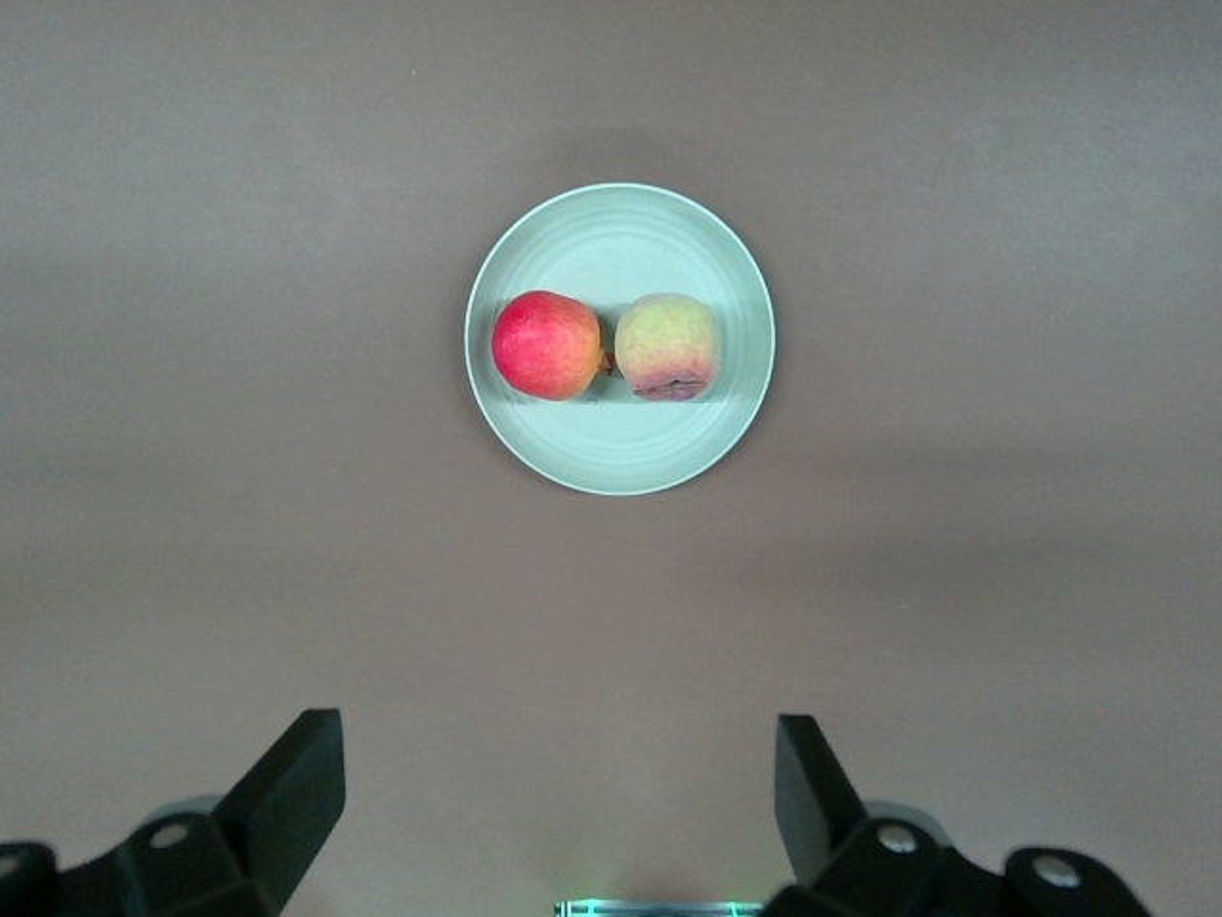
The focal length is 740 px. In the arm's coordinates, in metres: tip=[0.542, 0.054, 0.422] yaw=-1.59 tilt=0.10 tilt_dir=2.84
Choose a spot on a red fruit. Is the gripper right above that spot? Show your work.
Red fruit: pixel (548, 354)
Where the gripper would land: (611, 425)
Gap right in the image ≈ -0.038 m
Gap up in the image ≈ 0.060 m
Image right, in the arm's axes = (cos(yaw), sin(yaw)) = (cos(-1.59), sin(-1.59)) = (-0.019, -1.000)
Image up, in the arm's axes = (-sin(yaw), cos(yaw)) = (1.000, -0.019)
Move = gap right × image right + gap up × image up = -0.038 × (-0.019, -1.000) + 0.060 × (1.000, -0.019) = (0.061, 0.037) m
Target = tip + move = (0.542, 0.054) + (0.061, 0.037) = (0.603, 0.091) m
Length of the move = √(0.061² + 0.037²) = 0.071 m
Lined up (within 0.02 m)? 0.071 ≥ 0.02, so no
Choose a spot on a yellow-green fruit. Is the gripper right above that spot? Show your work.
Yellow-green fruit: pixel (669, 342)
Where the gripper would land: (611, 425)
Gap right in the image ≈ 0.041 m
Gap up in the image ≈ 0.067 m
Image right, in the arm's axes = (cos(yaw), sin(yaw)) = (cos(-1.59), sin(-1.59)) = (-0.019, -1.000)
Image up, in the arm's axes = (-sin(yaw), cos(yaw)) = (1.000, -0.019)
Move = gap right × image right + gap up × image up = 0.041 × (-0.019, -1.000) + 0.067 × (1.000, -0.019) = (0.066, -0.042) m
Target = tip + move = (0.542, 0.054) + (0.066, -0.042) = (0.608, 0.012) m
Length of the move = √(0.066² + (-0.042)²) = 0.078 m
Lined up (within 0.02 m)? 0.078 ≥ 0.02, so no
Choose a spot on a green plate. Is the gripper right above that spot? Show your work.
Green plate: pixel (604, 247)
Where the gripper would land: (611, 425)
Gap right in the image ≈ -0.003 m
Gap up in the image ≈ 0.133 m
Image right, in the arm's axes = (cos(yaw), sin(yaw)) = (cos(-1.59), sin(-1.59)) = (-0.019, -1.000)
Image up, in the arm's axes = (-sin(yaw), cos(yaw)) = (1.000, -0.019)
Move = gap right × image right + gap up × image up = -0.003 × (-0.019, -1.000) + 0.133 × (1.000, -0.019) = (0.133, 0.000) m
Target = tip + move = (0.542, 0.054) + (0.133, 0.000) = (0.675, 0.054) m
Length of the move = √(0.133² + 0.000²) = 0.133 m
Lined up (within 0.02 m)? 0.133 ≥ 0.02, so no
